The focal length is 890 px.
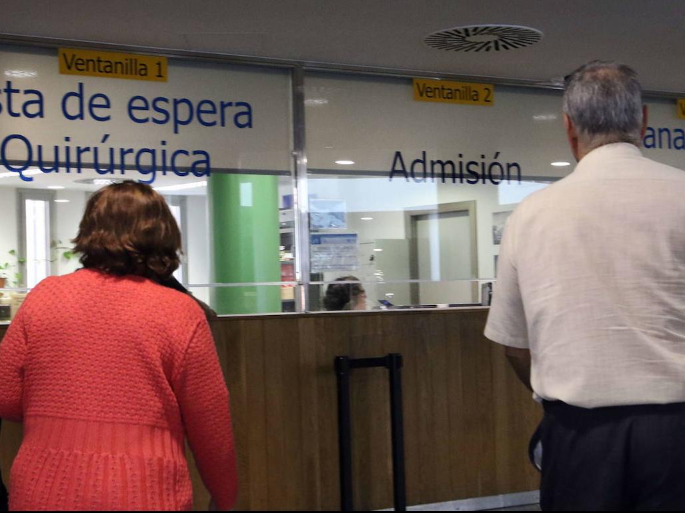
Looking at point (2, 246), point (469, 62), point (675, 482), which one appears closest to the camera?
point (675, 482)

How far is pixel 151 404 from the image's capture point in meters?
1.96

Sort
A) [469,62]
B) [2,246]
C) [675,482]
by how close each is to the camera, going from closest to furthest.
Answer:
[675,482]
[2,246]
[469,62]

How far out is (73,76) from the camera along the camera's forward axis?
4263mm

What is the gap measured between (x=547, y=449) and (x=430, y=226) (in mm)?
3028

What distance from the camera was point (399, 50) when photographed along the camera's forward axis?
4555 millimetres

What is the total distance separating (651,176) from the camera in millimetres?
1916

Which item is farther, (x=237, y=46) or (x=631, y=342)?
(x=237, y=46)

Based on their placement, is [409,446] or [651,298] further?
[409,446]

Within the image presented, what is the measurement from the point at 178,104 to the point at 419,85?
1369 mm

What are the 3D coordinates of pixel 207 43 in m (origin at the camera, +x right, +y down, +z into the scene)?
(-0.66, -1.04, 4.36)

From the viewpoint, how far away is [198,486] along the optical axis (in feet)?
14.1

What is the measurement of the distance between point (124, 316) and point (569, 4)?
268 centimetres

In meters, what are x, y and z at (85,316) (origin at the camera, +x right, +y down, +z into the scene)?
(-0.57, 0.13, 1.97)

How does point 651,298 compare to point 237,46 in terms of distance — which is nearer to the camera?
point 651,298

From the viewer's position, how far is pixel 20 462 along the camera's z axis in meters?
1.98

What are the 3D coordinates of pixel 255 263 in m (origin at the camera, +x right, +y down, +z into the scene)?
(-0.45, 0.04, 4.57)

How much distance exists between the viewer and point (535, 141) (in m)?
5.25

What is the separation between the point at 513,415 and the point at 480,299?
26.7 inches

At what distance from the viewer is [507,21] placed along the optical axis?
4.11m

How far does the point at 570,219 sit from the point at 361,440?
2.95m

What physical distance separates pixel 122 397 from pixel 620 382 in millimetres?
1052

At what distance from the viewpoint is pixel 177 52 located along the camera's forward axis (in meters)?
4.44
